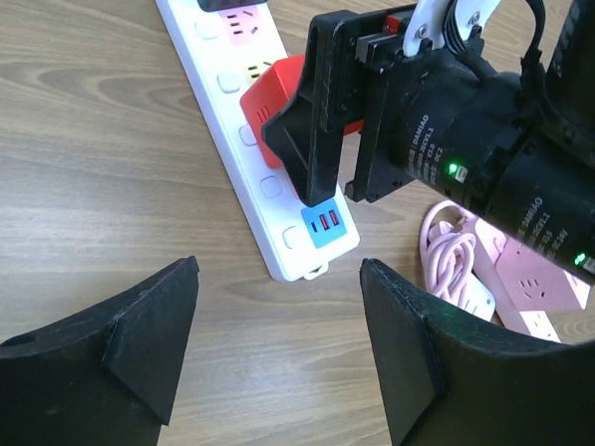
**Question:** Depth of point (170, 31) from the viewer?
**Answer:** Approximately 0.289 m.

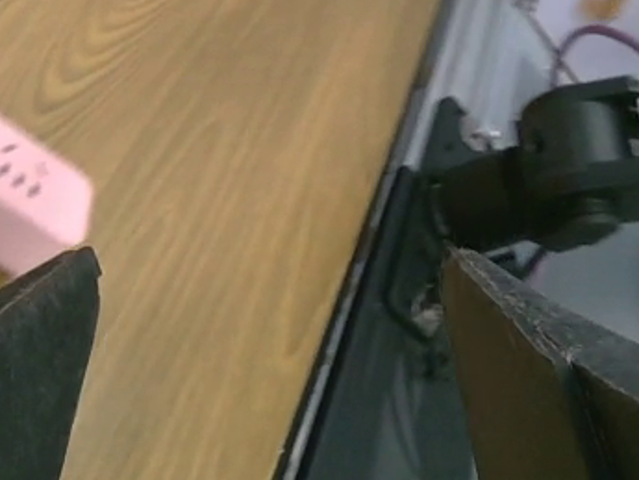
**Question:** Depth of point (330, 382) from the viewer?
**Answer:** Approximately 0.391 m.

